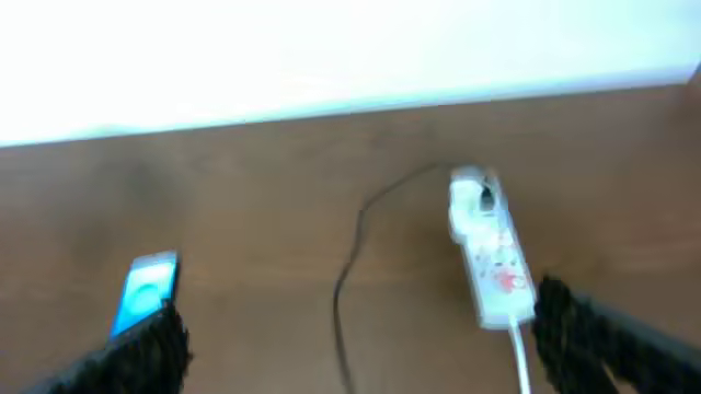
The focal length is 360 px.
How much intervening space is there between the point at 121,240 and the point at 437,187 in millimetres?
501

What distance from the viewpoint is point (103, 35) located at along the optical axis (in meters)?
0.579

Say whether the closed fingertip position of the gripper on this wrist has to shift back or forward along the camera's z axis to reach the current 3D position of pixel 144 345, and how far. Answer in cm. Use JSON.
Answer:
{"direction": "back", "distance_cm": 1.8}

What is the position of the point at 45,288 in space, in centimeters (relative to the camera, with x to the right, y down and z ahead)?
(-44.6, 13.8, 52.0)

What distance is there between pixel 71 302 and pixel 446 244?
534 mm

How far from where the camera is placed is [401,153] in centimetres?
59.2

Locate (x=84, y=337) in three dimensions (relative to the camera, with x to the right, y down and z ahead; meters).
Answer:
(-0.348, 0.189, 0.466)

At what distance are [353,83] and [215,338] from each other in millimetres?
469

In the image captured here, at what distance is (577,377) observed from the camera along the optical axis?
0.081 m

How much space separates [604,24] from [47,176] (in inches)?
39.44

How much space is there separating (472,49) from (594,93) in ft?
0.792

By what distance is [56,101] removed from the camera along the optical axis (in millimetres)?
691

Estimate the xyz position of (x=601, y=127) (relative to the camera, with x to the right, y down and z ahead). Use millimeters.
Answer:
(418, -112, 578)

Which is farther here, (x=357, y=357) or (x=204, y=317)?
(x=204, y=317)

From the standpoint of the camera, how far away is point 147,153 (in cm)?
66.8

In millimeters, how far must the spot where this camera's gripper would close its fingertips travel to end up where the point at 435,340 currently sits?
361

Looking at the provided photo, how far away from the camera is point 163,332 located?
8.5 centimetres

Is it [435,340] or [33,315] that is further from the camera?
[33,315]

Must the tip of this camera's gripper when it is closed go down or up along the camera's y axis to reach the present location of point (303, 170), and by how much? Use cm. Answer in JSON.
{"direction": "up", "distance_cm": 7.7}

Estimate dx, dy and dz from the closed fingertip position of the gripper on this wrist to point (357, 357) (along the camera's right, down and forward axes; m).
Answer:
(0.012, 0.154, 0.318)

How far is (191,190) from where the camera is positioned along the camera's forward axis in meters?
0.598

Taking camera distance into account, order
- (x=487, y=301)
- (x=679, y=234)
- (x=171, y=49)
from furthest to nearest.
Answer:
1. (x=171, y=49)
2. (x=679, y=234)
3. (x=487, y=301)

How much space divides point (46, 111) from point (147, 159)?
260 millimetres

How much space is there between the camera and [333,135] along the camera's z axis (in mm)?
638

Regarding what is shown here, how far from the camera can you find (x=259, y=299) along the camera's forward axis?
1.542 ft

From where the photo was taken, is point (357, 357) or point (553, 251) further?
point (553, 251)

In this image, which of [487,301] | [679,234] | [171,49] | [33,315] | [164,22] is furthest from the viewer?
[171,49]
